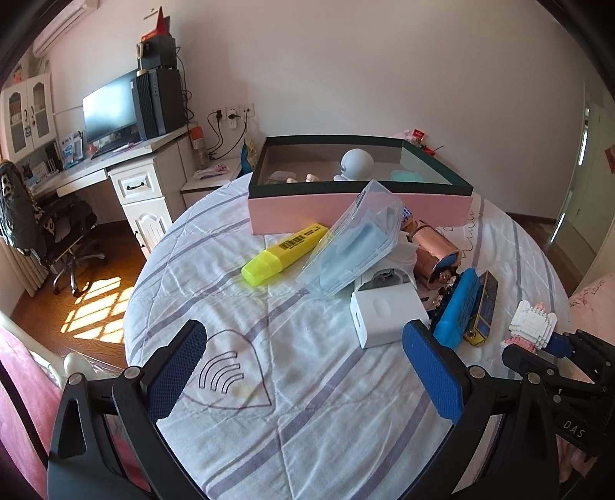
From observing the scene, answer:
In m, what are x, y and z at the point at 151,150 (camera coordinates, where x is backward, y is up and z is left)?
(-0.794, 0.441, 0.648)

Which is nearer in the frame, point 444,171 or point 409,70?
point 444,171

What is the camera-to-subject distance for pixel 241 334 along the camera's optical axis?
16.3 cm

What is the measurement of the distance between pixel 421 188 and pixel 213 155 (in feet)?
4.572

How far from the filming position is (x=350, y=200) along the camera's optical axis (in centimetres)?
24.5

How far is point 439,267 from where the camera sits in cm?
18.2

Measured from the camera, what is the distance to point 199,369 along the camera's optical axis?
0.140 m

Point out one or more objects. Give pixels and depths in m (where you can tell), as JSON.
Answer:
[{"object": "yellow highlighter", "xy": [285, 254], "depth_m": 0.215}, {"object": "white charger block", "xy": [388, 312], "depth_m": 0.153}, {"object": "copper-coloured can", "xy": [434, 250], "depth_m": 0.183}, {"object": "blue highlighter", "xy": [459, 308], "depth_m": 0.147}, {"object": "clear plastic case", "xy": [354, 242]}, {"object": "chair", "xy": [46, 231]}]

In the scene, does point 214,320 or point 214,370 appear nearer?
point 214,370

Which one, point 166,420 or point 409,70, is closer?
point 166,420

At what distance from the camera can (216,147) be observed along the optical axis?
4.251 feet

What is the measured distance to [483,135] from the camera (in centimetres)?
122.4

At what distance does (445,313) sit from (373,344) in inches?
2.33

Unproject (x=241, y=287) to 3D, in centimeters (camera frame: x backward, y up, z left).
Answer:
(-20.0, -2.9, 5.3)

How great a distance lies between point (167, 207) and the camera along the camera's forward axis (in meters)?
0.982

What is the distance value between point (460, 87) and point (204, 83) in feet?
5.411

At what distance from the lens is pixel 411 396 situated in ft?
0.397

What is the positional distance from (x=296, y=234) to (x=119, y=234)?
2.024 metres
